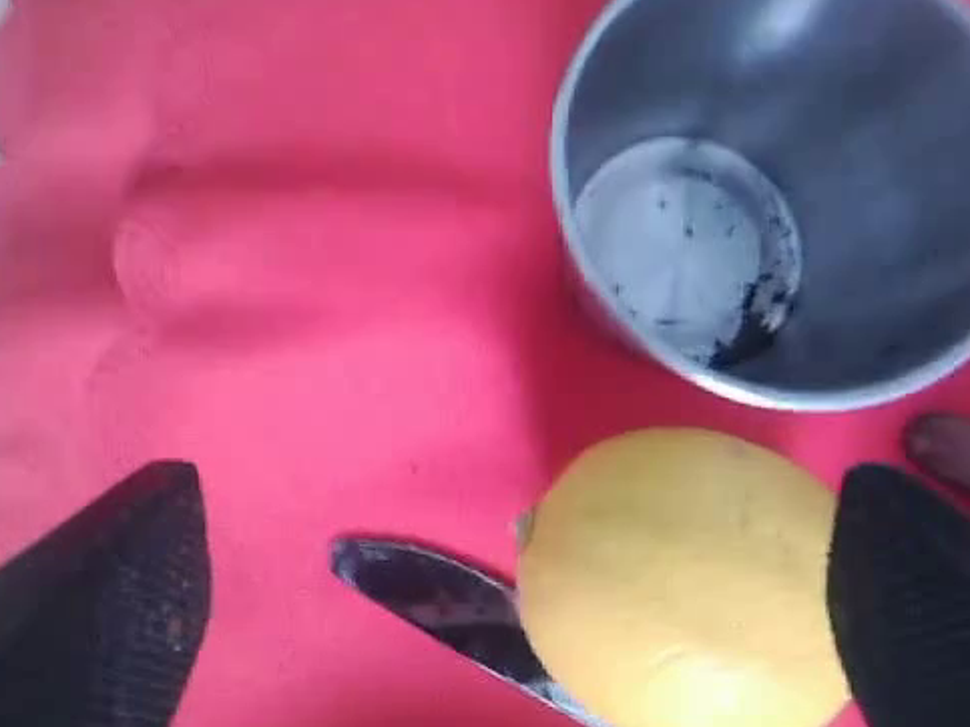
> What depth does the camera see the metal knife at?
20.9 centimeters
> what sideways move puts the gripper in line with the metal knife?
left: 1.9 centimeters
> Calculate the gripper-frame translation, excluding approach, that aligns the gripper with the lemon.
right: 2.6 centimeters, down: 3.6 centimeters
> am I lined up on the steel cup to within 3 centimeters
no
> I need the approach-axis distance from the fingertips to the lemon.
3.4 centimeters
